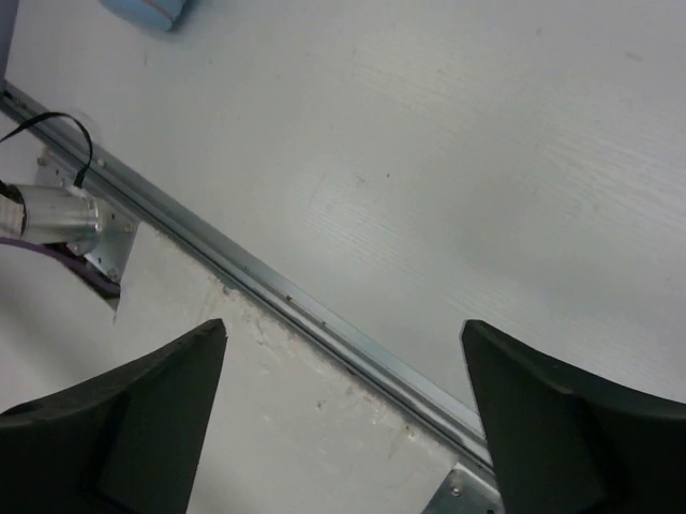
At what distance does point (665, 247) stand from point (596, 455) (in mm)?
264

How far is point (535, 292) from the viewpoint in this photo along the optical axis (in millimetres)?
308

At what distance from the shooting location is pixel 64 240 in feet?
1.56

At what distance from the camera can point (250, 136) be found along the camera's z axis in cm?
40.8

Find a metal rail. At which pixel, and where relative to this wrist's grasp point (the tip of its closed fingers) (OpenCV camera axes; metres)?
[319,310], offset (-0.024, 0.023, 0.241)

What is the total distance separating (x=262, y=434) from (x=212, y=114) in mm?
328

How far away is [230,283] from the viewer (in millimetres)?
430

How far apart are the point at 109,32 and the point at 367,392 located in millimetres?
493

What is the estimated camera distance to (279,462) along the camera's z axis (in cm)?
41.7

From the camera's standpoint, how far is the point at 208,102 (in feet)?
1.40

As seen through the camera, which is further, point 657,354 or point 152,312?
point 152,312

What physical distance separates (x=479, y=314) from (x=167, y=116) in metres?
0.38

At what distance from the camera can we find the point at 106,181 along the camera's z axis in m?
0.50

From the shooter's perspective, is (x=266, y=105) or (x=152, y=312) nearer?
(x=266, y=105)

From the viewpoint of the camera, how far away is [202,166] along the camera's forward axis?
0.44m

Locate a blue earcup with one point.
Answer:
[151,12]

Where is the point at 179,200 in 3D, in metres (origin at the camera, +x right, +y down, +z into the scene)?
(-0.183, -0.064, 0.455)

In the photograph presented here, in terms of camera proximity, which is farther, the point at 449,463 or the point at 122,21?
the point at 122,21

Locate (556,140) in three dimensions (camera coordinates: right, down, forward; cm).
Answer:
(14.7, -8.4, 29.5)
